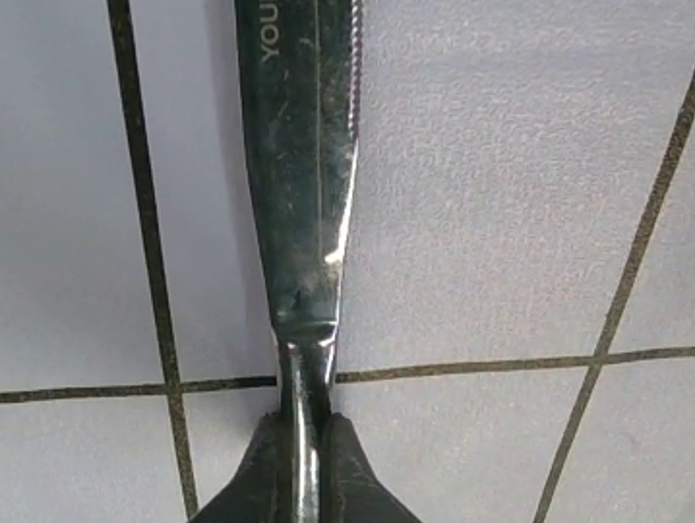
Of the surface at (x=618, y=467) and the surface at (x=339, y=369), which has the smaller depth?
A) the surface at (x=339, y=369)
B) the surface at (x=618, y=467)
A) the surface at (x=339, y=369)
Depth of the surface at (x=560, y=107) from the viewer?
A) 16.4cm
B) 11.6cm
B) 11.6cm
Please compute the straight-line distance between the surface at (x=256, y=336) and the surface at (x=467, y=444).
A) 3.0cm
B) 5.6cm
B) 5.6cm
What's the depth to the surface at (x=384, y=363)?
A) 14.2cm
B) 8.5cm
C) 5.1cm
A) 14.2cm
Quick one: the surface at (x=467, y=444) or the surface at (x=256, y=336), which is farther out from the camera?
A) the surface at (x=467, y=444)
B) the surface at (x=256, y=336)
A) the surface at (x=467, y=444)
